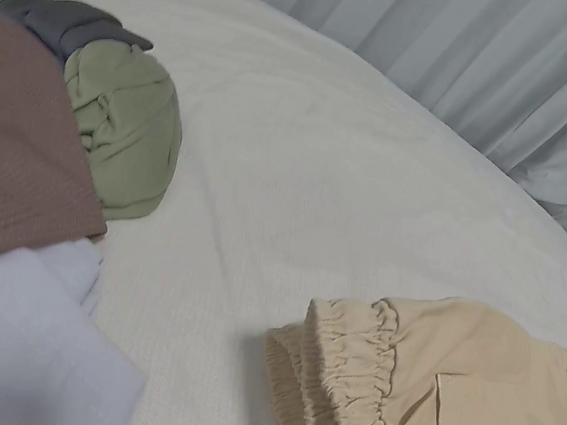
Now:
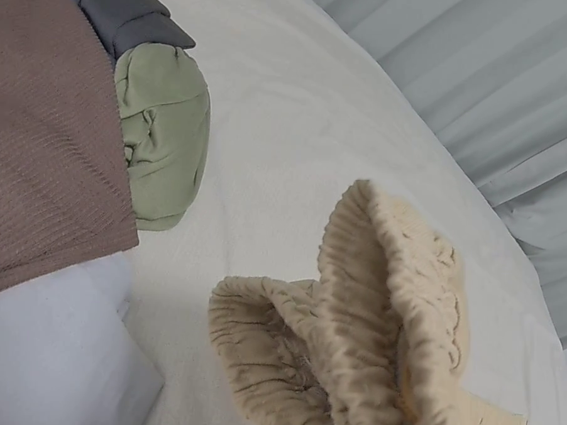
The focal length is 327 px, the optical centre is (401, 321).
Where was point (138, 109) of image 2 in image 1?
[91, 97]
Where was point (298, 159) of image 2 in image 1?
[286, 136]
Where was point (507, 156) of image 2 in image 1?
[508, 117]
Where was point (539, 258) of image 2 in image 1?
[565, 216]
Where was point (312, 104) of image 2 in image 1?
[292, 89]
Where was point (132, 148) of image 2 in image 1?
[90, 135]
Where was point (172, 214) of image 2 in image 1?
[146, 197]
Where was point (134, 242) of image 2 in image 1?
[100, 229]
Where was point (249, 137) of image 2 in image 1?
[227, 121]
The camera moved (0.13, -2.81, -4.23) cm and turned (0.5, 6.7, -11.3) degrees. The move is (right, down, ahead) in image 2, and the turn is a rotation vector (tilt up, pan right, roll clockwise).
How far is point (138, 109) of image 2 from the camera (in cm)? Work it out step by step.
Same point in image 1: (91, 97)
Lens distortion: too large to triangulate
Depth ~ 13.3 cm
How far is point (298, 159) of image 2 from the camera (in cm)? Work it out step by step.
Same point in image 1: (286, 136)
Lens distortion: too large to triangulate
Depth ~ 30.7 cm
